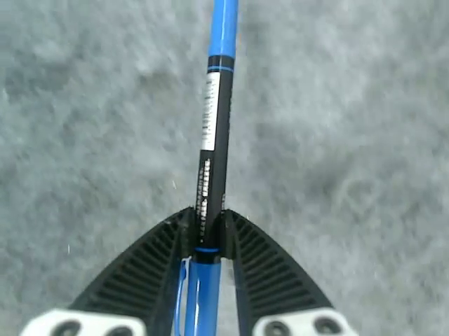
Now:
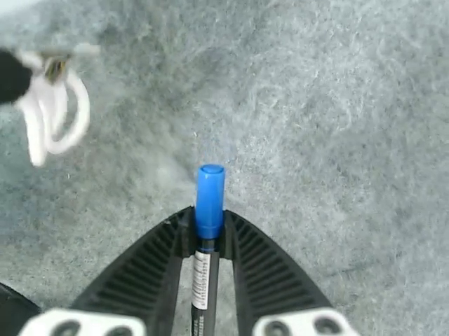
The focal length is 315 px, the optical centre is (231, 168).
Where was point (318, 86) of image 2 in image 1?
[430, 189]
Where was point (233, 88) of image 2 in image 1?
[314, 174]
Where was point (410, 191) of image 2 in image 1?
out of view
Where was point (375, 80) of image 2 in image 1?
out of view
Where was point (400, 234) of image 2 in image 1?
out of view
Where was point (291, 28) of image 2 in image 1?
[415, 108]
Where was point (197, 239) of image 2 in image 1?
moved
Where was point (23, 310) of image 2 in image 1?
out of view
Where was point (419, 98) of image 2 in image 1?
out of view
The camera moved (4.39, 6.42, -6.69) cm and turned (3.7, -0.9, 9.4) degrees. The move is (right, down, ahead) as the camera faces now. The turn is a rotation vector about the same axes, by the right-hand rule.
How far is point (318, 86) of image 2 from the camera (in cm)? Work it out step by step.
In image 1: (430, 189)
Lens distortion: small
Without the rotation = (430, 189) rotated by (-3.7, 0.9, -9.4) degrees = (440, 176)
Shift in x = 440 − 318 = 122 px
Pixels from centre = 440 − 231 = 209 px
Depth = (focal length × move right − pixels from centre × move ahead) ÷ shift = (315 × 4.39 − 209 × (-6.69)) ÷ 122 = (1382.85 − (-1398.21)) ÷ 122 = 2781.06 ÷ 122 = 22.8 cm
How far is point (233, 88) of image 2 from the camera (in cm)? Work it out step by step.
In image 1: (314, 174)
Lens distortion: small
Without the rotation = (314, 174) rotated by (-3.7, 0.9, -9.4) degrees = (321, 180)
Shift in y = 180 − 88 = 92 px
Pixels from centre = 180 − 168 = 12 px
Depth = (focal length × move down − pixels from centre × move ahead) ÷ shift = (315 × 6.42 − 12 × (-6.69)) ÷ 92 = (2022.3 − (-80.28)) ÷ 92 = 2102.58 ÷ 92 = 22.9 cm
